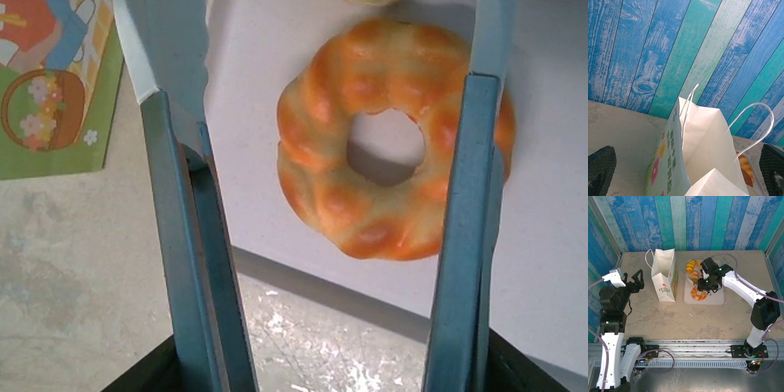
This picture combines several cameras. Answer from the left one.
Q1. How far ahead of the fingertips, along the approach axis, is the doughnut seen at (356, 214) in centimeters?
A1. Roughly 10.4 centimeters

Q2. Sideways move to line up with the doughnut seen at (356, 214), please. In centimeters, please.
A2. 1.0 centimeters right

